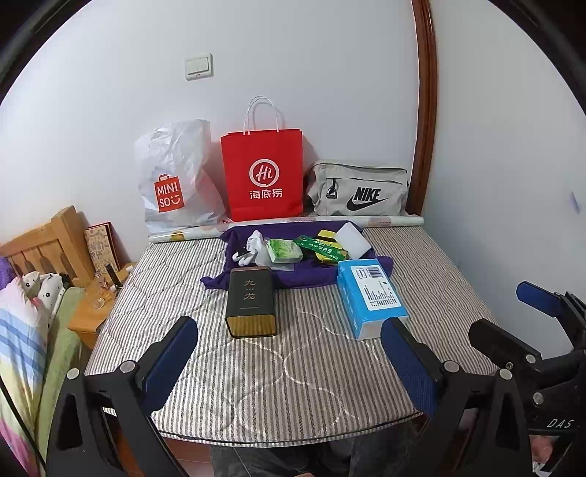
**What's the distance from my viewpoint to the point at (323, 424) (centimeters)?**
The distance from the camera to the point at (323, 424) is 24.7 cm.

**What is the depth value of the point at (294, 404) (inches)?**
The depth of the point at (294, 404) is 10.8 in.

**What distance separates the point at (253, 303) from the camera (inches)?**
Relative to the camera, the point at (253, 303) sits at a depth of 13.9 in.

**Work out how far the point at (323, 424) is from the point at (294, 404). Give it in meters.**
Taking depth into account, the point at (323, 424) and the point at (294, 404) are 0.053 m apart.

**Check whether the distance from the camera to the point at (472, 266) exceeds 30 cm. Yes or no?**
yes

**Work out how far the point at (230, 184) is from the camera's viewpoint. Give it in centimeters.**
The distance between the lens and the point at (230, 184) is 62.3 cm.

